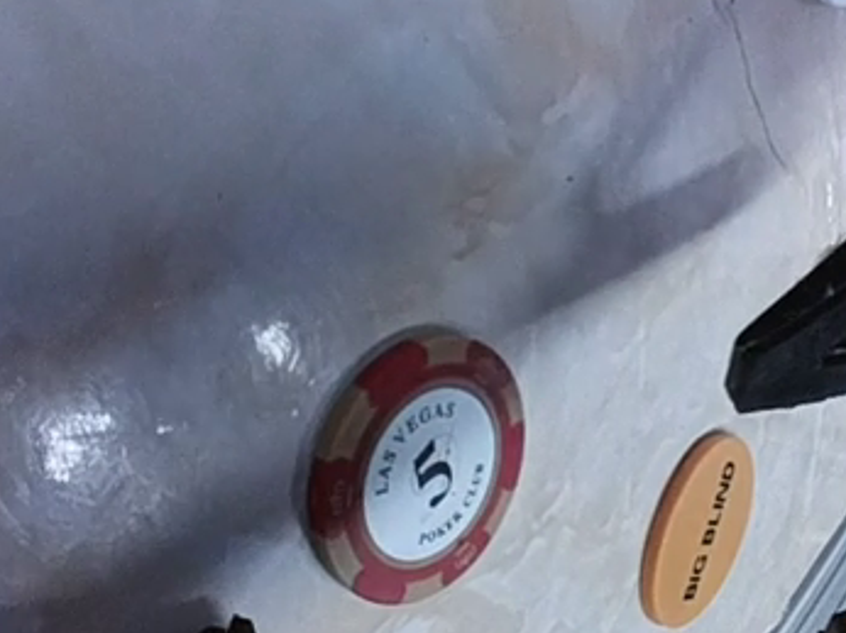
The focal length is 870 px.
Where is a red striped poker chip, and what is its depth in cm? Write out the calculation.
Location: (419, 448)
Opposite edges: (352, 591), (476, 344)
Size in pixels = sqrt((476 - 352)^2 + (591 - 344)^2) = 276 px
True size ≈ 3.9 cm
Distance from the camera = focal length * true size / size in pixels = 870 * 3.9 / 276 = 12.3 cm
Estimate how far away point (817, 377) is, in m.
0.132
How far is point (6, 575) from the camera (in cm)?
7.2
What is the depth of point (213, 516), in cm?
9.3
